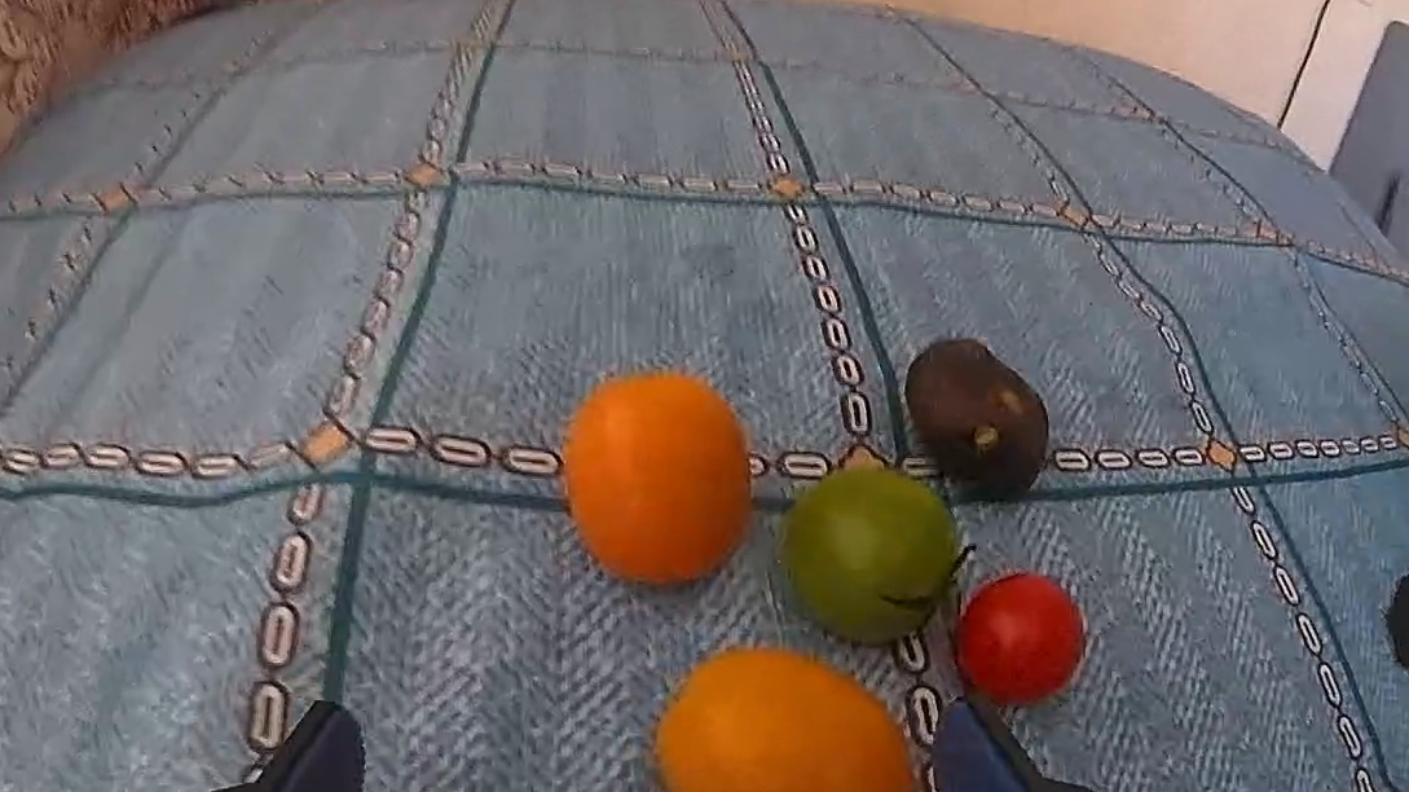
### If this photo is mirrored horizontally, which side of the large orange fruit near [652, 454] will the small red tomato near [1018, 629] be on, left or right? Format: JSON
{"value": "left"}

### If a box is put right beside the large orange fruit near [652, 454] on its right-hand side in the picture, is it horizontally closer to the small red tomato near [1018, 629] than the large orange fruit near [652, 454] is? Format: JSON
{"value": "yes"}

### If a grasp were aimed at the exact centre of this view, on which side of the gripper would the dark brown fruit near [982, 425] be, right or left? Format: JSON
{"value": "right"}

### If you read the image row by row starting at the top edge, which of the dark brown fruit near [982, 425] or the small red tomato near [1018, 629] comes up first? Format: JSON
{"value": "the dark brown fruit"}

